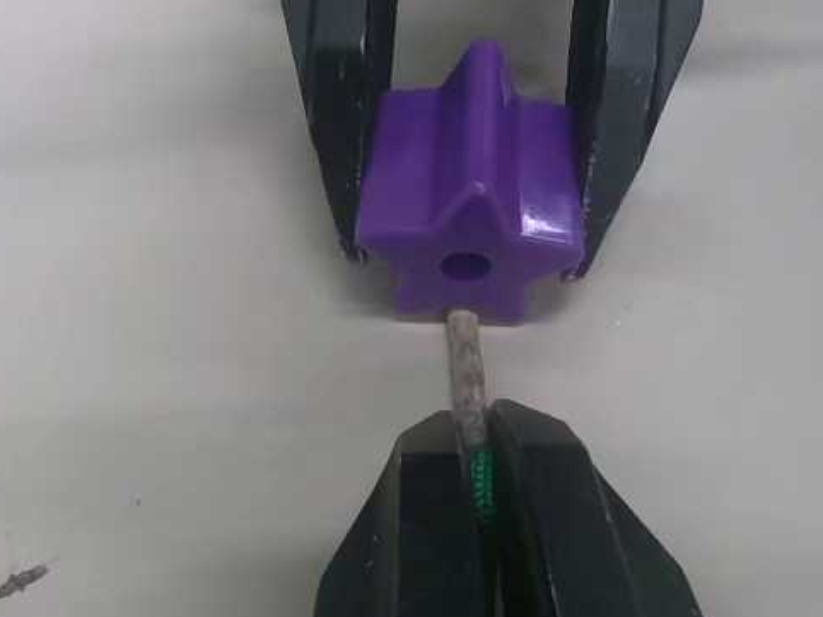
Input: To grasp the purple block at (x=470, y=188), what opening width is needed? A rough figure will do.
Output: About 3 cm
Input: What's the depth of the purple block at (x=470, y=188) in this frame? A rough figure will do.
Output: About 8 cm
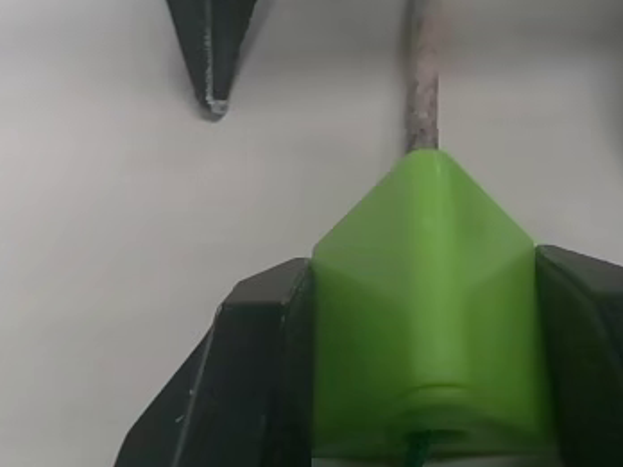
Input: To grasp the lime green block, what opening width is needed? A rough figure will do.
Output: About 3 cm
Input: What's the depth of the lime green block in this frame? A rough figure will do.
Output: About 8 cm
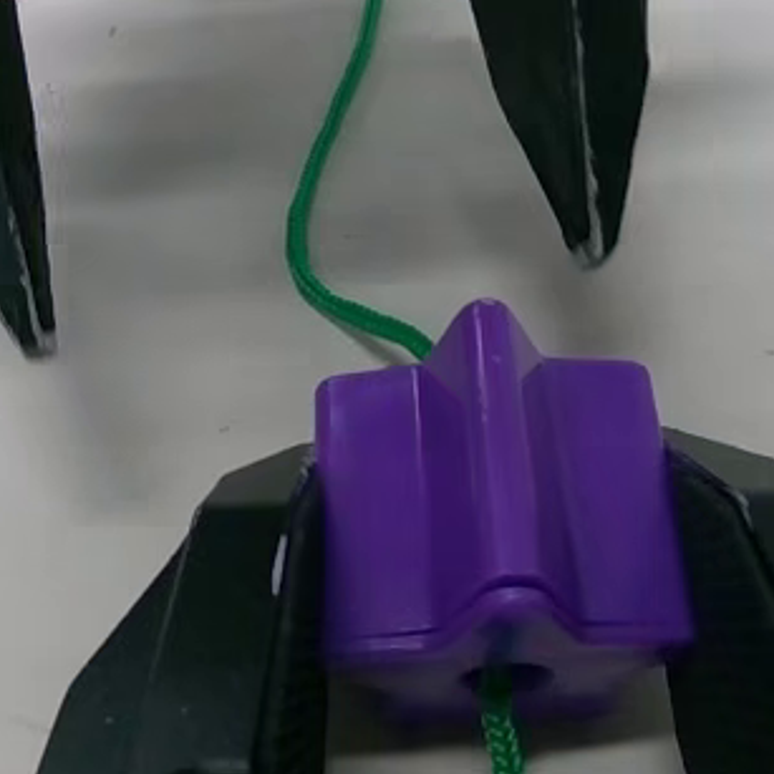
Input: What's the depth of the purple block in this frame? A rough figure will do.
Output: About 7 cm
